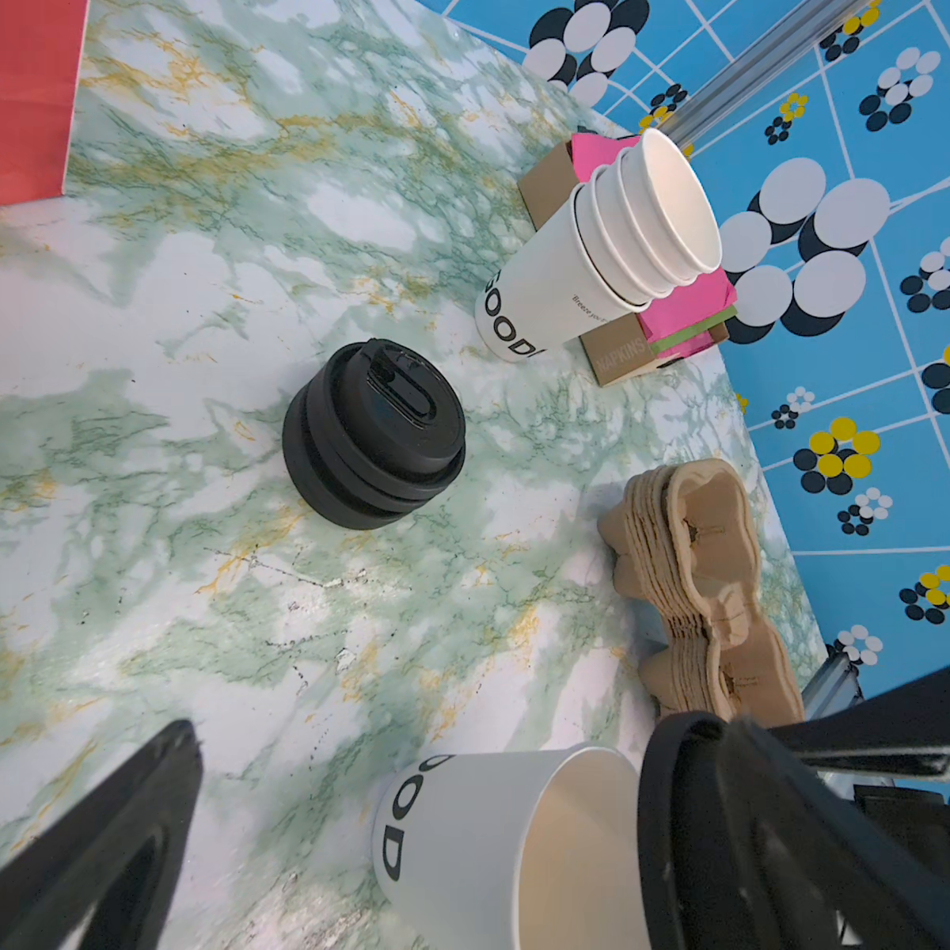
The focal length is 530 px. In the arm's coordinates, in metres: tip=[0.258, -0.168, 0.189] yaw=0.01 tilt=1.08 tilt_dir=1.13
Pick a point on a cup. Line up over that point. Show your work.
Cup: pixel (506, 862)
Going straight down, the gripper lands at: (178, 730)
Gap right in the picture: about 0.085 m
Gap up in the picture: about -0.038 m
Picture right, in the arm's axes = (cos(yaw), sin(yaw)) = (cos(0.01), sin(0.01)) = (1.000, 0.010)
Picture up, in the arm's axes = (-sin(yaw), cos(yaw)) = (-0.010, 1.000)
Move = gap right * picture right + gap up * picture up = 0.085 * (1.000, 0.010) + (-0.038) * (-0.010, 1.000) = (0.085, -0.037) m
Goal = tip + move = (0.258, -0.168) + (0.085, -0.037) = (0.343, -0.205) m
Distance to move = sqrt(0.085^2 + (-0.037)^2) = 0.093 m
Lined up before the move (within 0.02 m)? 0.093 >= 0.02, so no
